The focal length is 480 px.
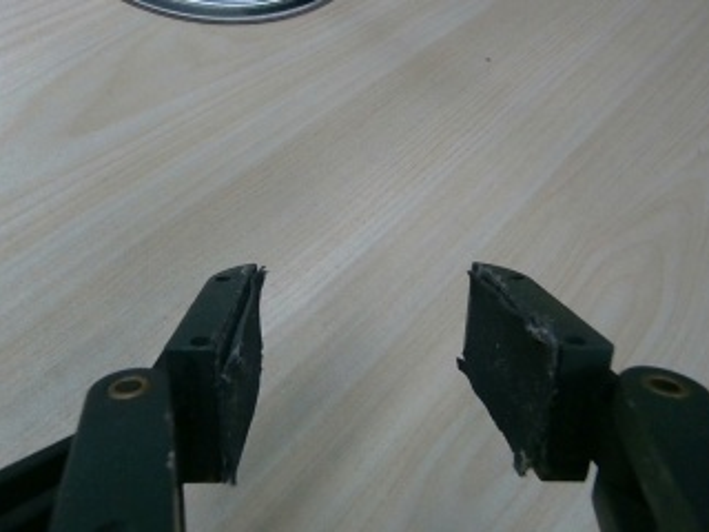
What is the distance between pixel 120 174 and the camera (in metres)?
0.162

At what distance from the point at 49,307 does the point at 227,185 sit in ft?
0.225

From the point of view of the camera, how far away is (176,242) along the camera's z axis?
15.4 centimetres

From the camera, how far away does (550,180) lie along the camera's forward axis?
203 mm

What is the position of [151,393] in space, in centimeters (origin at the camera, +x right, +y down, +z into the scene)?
(-2.8, 1.8, 6.5)

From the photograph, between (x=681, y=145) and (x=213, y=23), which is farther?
(x=681, y=145)

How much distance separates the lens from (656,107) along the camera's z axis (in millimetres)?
242

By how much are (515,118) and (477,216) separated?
0.200 ft

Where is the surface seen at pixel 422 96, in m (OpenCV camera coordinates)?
(0.029, -0.074, 0.211)

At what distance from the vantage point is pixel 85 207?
15.3 cm

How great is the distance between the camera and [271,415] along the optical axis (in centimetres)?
13.6

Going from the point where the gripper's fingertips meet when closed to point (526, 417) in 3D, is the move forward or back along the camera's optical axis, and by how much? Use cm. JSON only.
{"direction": "back", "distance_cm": 3.3}

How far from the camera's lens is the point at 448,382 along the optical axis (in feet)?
0.500

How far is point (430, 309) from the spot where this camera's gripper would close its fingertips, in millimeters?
54

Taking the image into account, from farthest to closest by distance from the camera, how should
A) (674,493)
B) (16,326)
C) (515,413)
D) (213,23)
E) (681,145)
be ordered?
(681,145), (213,23), (16,326), (515,413), (674,493)

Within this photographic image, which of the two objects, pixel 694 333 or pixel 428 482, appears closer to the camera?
pixel 428 482

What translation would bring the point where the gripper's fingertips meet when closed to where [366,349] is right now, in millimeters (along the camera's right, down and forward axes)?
(1, 19, 38)

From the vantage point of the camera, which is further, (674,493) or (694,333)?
(694,333)

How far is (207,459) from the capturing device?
74 mm

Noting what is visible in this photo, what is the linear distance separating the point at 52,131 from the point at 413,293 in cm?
13.9

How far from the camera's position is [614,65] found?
0.252 metres

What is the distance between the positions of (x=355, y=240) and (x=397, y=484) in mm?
79

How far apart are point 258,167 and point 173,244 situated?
0.142ft

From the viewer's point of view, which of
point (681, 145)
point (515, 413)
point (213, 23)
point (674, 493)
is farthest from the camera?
point (681, 145)

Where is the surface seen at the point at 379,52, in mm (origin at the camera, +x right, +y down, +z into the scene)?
(11, -97, 219)

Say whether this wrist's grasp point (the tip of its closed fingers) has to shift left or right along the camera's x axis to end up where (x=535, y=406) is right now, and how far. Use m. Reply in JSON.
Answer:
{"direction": "right", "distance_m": 0.026}

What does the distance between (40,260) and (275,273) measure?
72 mm
